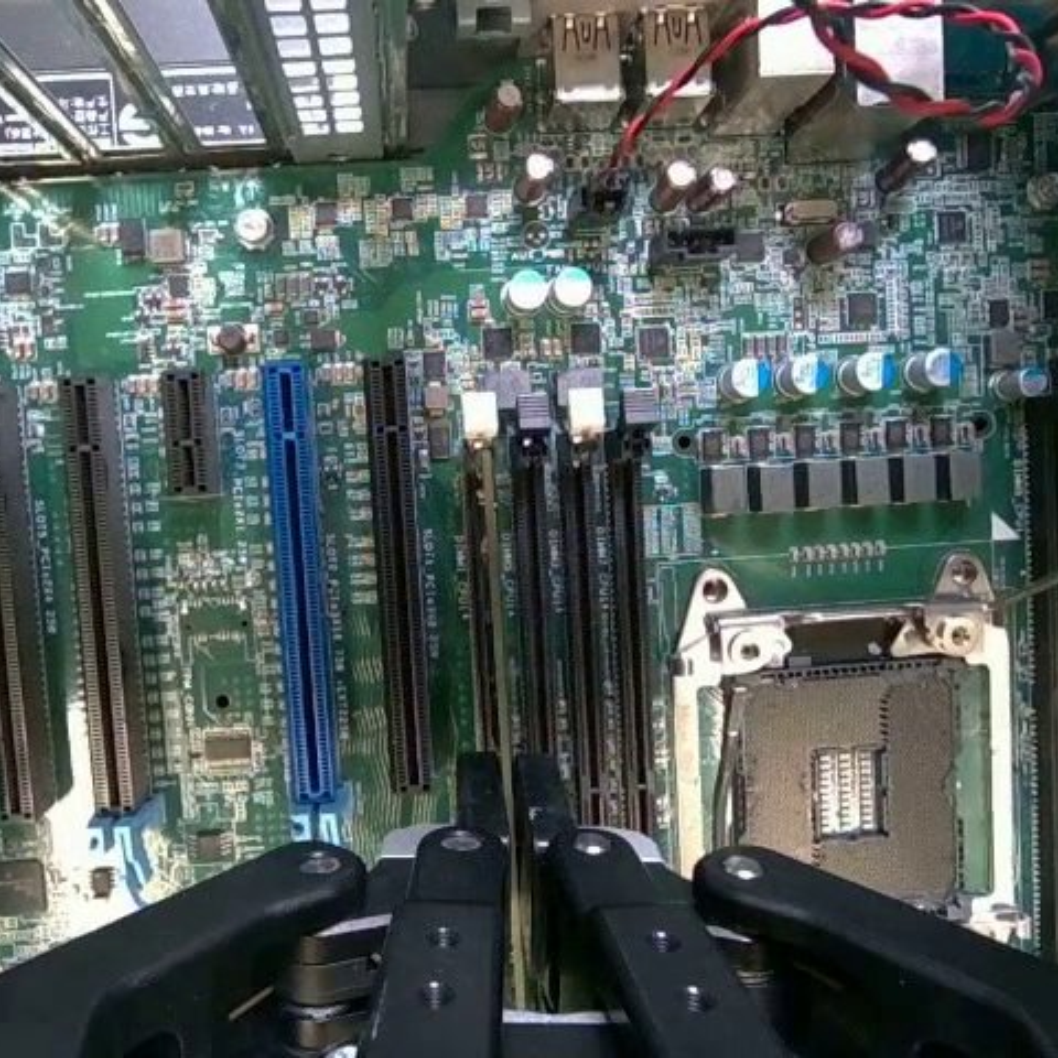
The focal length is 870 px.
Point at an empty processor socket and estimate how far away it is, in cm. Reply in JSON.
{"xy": [847, 763], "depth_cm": 19.2}
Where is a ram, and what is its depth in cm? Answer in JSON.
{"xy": [492, 642], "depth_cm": 18.5}
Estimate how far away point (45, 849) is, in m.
0.188
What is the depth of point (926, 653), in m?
0.192
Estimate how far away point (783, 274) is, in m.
0.187
